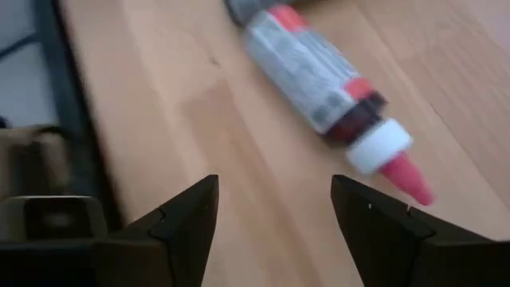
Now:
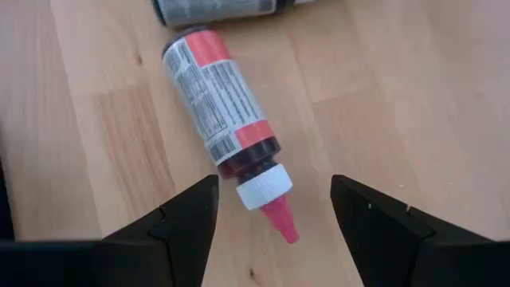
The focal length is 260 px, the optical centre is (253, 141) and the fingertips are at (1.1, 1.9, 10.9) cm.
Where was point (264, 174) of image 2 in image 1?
[376, 132]
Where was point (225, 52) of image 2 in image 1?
[306, 23]
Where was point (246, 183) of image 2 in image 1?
[357, 145]
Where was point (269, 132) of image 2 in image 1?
[372, 86]
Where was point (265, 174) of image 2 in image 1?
[378, 132]
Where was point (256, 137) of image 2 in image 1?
[363, 90]
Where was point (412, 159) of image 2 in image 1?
out of view
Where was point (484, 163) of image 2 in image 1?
out of view
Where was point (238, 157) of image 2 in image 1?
[348, 114]
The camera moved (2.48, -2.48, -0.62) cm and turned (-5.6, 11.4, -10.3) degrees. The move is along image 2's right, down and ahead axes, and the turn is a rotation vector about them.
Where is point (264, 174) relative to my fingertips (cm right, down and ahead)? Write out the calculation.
Same point in image 1: (376, 132)
Lens distortion: small
With the camera's turn undone = (376, 132) rotated by (5.6, -11.4, 10.3) degrees = (320, 124)
Shift in x = 320 - 264 = 56 px
Pixels from centre = 320 - 253 = 67 px
Depth = (focal length * move right - pixels from centre * move ahead) / shift = (260 * 2.48 - 67 * (-0.62)) / 56 = (644.8 - (-41.54)) / 56 = 686.34 / 56 = 12.3 cm
Right of the camera = (x - centre x) * depth / focal length = (264 - 253) * 12.3 / 260 = 0.5 cm
Down from the camera = (y - centre y) * depth / focal length = (174 - 141) * 12.3 / 260 = 1.6 cm
From the fingertips = (right, down, depth) - fingertips = (0.5, 1.6, 12.3) - (1.1, 1.9, 10.9) = (-0.6, -0.3, 1.4) cm
Would the fingertips close on that exact spot? maybe
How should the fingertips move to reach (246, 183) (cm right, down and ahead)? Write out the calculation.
Same point in image 1: (357, 145)
Lens distortion: small
With the camera's turn undone = (357, 145) rotated by (5.6, -11.4, 10.3) degrees = (301, 133)
Shift in x = 301 - 246 = 55 px
Pixels from centre = 301 - 253 = 48 px
Depth = (focal length * move right - pixels from centre * move ahead) / shift = (260 * 2.48 - 48 * (-0.62)) / 55 = (644.8 - (-29.76)) / 55 = 674.56 / 55 = 12.3 cm
Right of the camera = (x - centre x) * depth / focal length = (246 - 253) * 12.3 / 260 = -0.3 cm
Down from the camera = (y - centre y) * depth / focal length = (183 - 141) * 12.3 / 260 = 2.0 cm
From the fingertips = (right, down, depth) - fingertips = (-0.3, 2.0, 12.3) - (1.1, 1.9, 10.9) = (-1.4, 0.1, 1.4) cm
Would the fingertips close on that exact spot? maybe
